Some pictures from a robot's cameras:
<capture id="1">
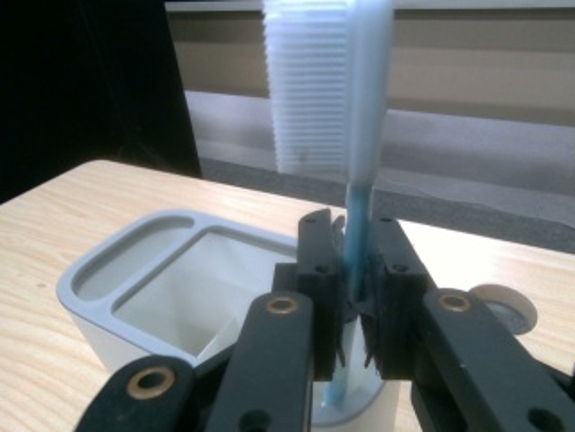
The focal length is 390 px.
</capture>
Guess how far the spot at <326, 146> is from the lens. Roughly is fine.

approx. 7 centimetres

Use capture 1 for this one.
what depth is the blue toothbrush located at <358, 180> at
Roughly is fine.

approx. 8 centimetres

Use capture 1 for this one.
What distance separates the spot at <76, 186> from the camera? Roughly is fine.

approx. 51 centimetres

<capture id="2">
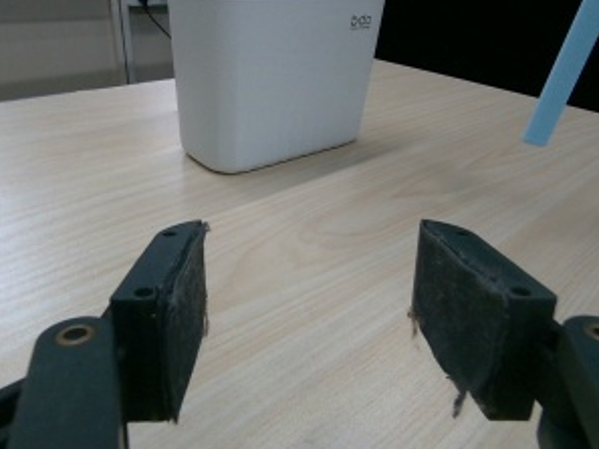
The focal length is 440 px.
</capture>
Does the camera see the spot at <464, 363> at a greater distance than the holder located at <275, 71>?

no

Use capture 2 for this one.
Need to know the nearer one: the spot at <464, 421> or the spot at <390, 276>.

the spot at <464, 421>

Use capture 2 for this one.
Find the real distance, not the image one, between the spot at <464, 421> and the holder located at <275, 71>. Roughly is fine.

approx. 21 centimetres

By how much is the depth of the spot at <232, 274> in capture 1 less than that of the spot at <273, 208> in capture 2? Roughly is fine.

4 centimetres

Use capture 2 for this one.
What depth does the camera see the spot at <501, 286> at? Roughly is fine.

approx. 7 centimetres

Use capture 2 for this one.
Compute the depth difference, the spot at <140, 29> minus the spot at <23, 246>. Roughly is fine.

approx. 131 centimetres

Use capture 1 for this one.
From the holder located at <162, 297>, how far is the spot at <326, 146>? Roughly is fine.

approx. 15 centimetres

